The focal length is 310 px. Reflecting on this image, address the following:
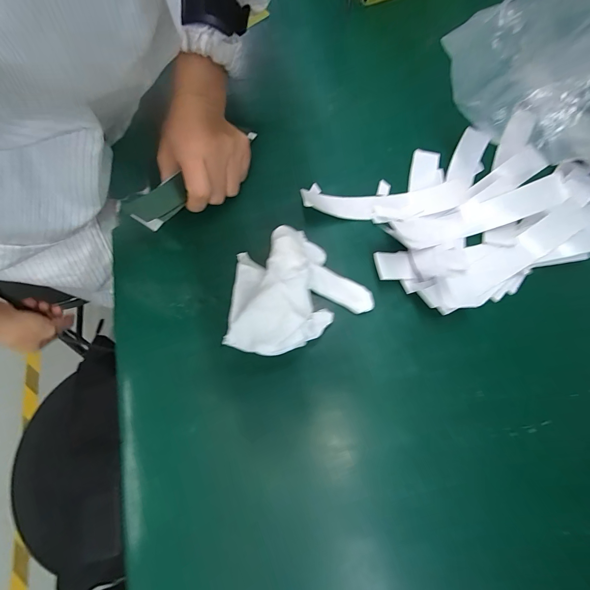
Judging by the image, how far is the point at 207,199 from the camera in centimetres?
26.7

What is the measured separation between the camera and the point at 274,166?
311 mm

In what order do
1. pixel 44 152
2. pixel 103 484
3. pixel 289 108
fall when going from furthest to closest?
pixel 103 484 > pixel 289 108 > pixel 44 152

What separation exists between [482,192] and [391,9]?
1.129 feet

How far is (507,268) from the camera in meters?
0.26

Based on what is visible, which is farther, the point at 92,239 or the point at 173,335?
the point at 92,239

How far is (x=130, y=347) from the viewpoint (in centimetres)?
24.7

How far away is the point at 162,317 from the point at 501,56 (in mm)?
422

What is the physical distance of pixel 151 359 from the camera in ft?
0.81

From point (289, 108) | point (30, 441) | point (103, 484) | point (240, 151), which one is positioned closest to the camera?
point (240, 151)

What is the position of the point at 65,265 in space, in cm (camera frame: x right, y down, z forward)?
(-24.8, -3.2, 34.1)

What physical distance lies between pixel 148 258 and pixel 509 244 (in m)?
0.31

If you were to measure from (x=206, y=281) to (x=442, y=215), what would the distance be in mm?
217

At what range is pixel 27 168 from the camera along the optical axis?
0.23 m

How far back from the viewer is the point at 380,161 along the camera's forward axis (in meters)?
0.31

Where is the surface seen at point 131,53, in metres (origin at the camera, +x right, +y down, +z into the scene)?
(-0.089, -0.131, 0.170)

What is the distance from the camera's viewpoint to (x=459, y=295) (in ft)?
0.80

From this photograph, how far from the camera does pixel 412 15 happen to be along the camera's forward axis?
0.43 m

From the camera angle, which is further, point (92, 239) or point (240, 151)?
point (92, 239)

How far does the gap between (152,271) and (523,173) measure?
339 millimetres

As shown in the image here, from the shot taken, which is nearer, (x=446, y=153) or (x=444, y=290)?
(x=444, y=290)

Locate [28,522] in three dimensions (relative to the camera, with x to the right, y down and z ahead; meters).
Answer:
(-0.362, 0.309, 0.427)
